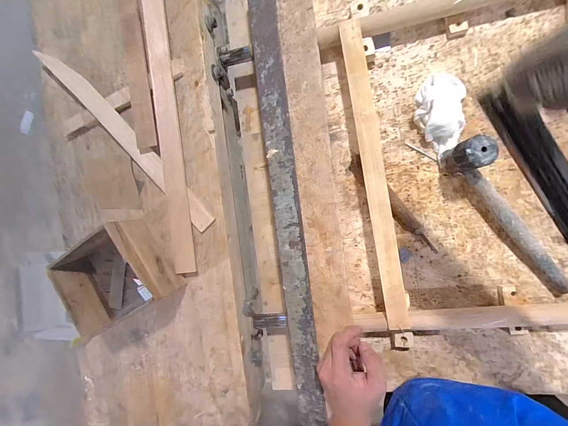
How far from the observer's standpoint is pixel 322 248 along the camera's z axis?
448 millimetres

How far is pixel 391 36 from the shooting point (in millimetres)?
520

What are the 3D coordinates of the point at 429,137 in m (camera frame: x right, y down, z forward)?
(0.251, -0.130, 0.493)

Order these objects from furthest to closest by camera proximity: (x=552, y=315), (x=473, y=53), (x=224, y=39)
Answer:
(x=224, y=39) → (x=473, y=53) → (x=552, y=315)

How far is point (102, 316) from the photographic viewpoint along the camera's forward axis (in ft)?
1.50

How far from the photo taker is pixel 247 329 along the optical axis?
0.50 m

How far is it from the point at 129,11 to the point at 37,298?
0.53 m

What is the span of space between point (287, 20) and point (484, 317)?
1.864ft

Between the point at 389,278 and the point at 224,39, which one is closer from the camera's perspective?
the point at 389,278

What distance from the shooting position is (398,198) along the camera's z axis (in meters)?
0.52

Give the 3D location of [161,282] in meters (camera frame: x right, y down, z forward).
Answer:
(-0.181, 0.102, 0.424)

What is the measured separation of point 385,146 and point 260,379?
51.0cm

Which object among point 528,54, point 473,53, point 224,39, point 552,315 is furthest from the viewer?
point 224,39

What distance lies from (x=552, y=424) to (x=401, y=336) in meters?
0.20

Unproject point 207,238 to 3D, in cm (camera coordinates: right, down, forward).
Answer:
(-12.4, 4.1, 46.2)

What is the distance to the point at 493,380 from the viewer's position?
1.615 feet

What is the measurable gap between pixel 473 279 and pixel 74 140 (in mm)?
726

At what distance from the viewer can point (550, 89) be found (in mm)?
203

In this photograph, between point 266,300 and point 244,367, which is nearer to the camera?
point 244,367

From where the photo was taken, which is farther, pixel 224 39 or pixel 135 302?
pixel 224 39

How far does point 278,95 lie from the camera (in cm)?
45.6

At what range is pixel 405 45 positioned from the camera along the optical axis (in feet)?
1.67

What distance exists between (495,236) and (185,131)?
54.7cm
